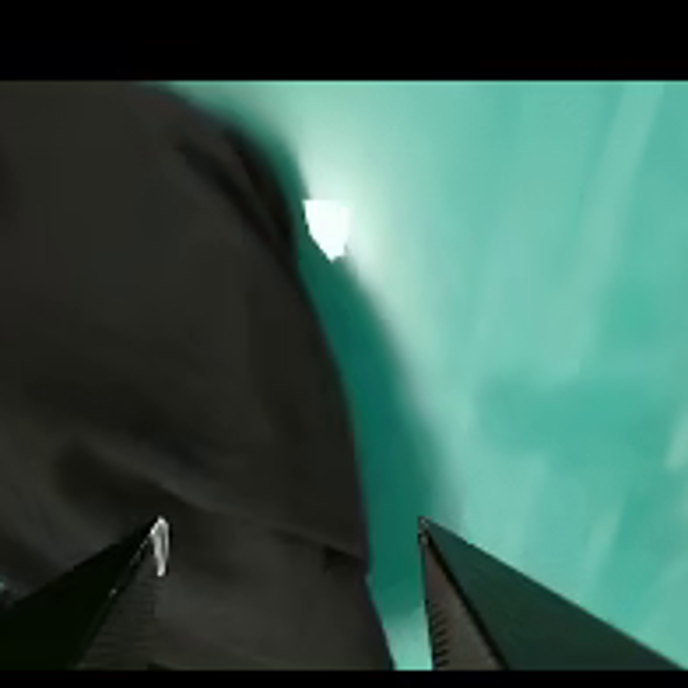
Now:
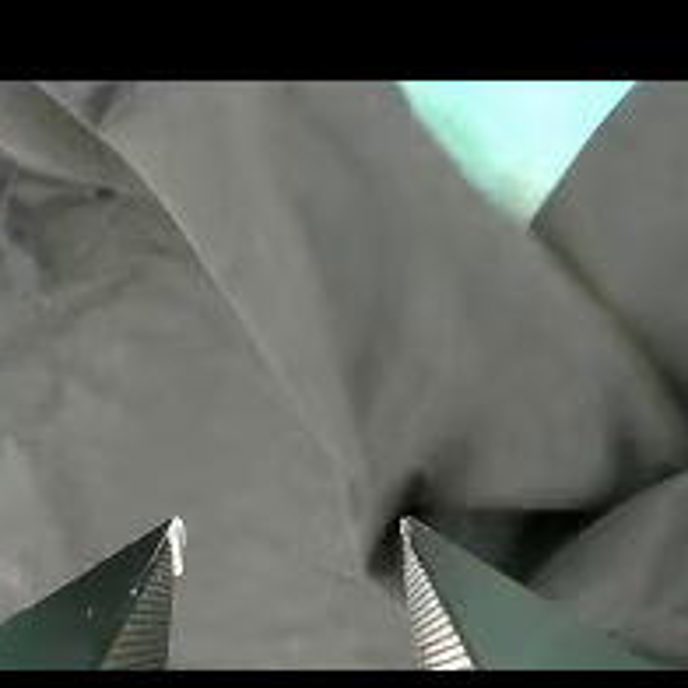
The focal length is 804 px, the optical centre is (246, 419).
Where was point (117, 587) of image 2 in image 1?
on the gripper
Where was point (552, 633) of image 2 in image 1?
on the gripper
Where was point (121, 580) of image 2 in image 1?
on the gripper
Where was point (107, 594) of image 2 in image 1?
on the gripper
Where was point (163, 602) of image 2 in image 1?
on the gripper
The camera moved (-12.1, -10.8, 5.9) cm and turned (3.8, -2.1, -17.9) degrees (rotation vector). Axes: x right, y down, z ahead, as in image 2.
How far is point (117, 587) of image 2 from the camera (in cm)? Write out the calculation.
Same point in image 1: it moves with the camera, so can't triangulate
Estimated depth ~ 13.0 cm
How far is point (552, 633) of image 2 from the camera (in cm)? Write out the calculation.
Same point in image 1: it moves with the camera, so can't triangulate
Estimated depth ~ 11.1 cm
